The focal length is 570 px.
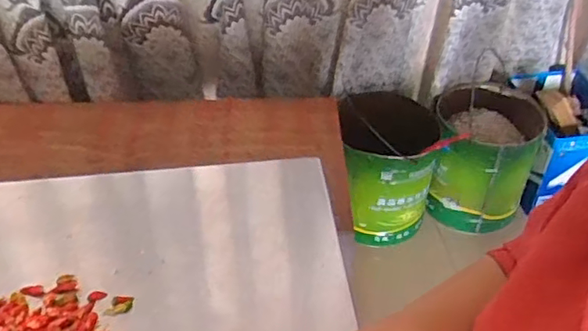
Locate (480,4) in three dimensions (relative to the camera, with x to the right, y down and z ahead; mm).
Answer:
(410, -355, 1245)

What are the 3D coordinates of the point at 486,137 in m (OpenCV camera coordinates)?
(0.456, -0.066, 1.340)

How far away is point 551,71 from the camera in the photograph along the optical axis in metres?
1.490

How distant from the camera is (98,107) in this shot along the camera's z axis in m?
1.219

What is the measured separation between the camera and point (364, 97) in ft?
4.375

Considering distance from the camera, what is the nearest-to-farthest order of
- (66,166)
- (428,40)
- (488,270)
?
(488,270)
(66,166)
(428,40)

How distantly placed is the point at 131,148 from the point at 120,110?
0.119m

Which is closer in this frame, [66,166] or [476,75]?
[66,166]

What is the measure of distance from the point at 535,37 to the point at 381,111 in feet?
1.452

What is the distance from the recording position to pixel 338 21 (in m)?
1.324

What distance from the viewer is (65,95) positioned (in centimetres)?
123.1

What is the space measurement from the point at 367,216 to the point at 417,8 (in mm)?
501

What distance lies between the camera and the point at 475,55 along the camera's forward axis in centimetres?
135.0

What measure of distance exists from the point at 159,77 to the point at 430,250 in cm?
78.9

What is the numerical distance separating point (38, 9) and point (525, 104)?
43.03 inches

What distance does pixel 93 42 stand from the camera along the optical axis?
3.804ft

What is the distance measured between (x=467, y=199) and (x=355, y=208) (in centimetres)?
28.3

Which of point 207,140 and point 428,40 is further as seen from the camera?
point 428,40

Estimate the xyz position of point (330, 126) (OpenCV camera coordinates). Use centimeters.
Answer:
(7.7, -8.3, 119.3)

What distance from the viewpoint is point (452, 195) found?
1.403 meters

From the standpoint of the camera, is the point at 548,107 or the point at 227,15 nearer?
the point at 227,15

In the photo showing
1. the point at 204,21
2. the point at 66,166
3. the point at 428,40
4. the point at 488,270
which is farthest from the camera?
the point at 428,40

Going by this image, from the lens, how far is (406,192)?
4.333 feet
